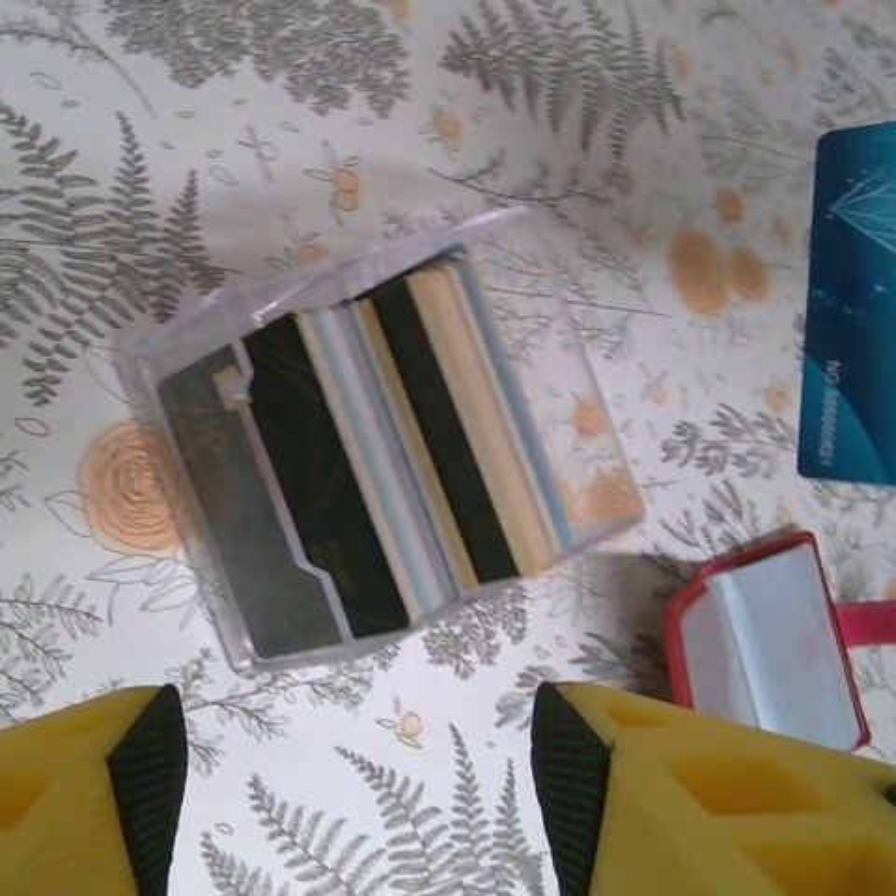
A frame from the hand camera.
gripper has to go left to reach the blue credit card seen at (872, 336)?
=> No
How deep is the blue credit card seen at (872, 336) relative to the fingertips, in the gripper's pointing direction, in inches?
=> 3.6 in
